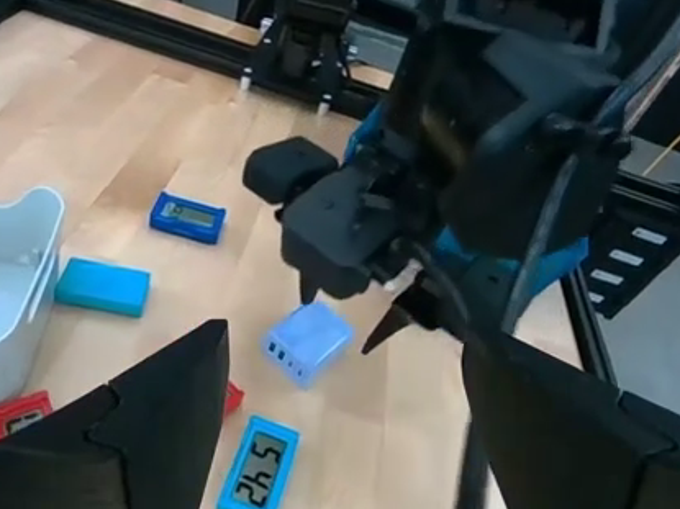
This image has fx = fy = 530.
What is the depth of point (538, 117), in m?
0.182
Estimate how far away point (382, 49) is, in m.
0.902
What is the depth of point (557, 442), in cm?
7.3
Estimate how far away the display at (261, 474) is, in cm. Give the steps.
Physical size ≈ 3.4 cm
Edge pixels: (232, 464), (285, 482)
Size in the image = √((285 - 232)² + (482 - 464)²) = 56 px
Distance = focal length × physical size / size in the image = 530 × 3.4 / 56 = 32.2 cm
